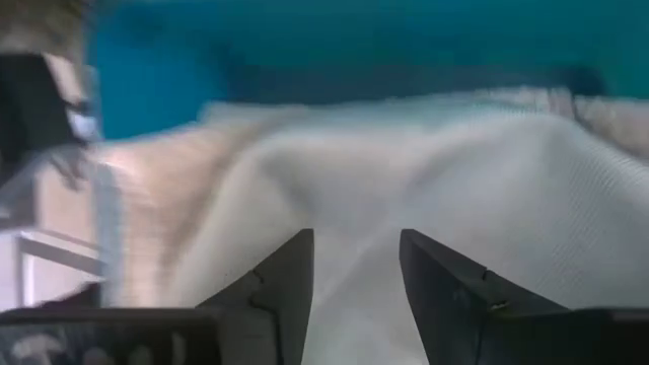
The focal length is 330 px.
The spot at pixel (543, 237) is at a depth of 11.6 cm.
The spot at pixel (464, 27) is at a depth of 10.7 cm.
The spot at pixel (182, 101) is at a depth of 13.5 cm.
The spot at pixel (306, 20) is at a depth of 11.2 cm.
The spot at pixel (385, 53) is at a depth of 12.9 cm.
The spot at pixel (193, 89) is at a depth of 13.8 cm.
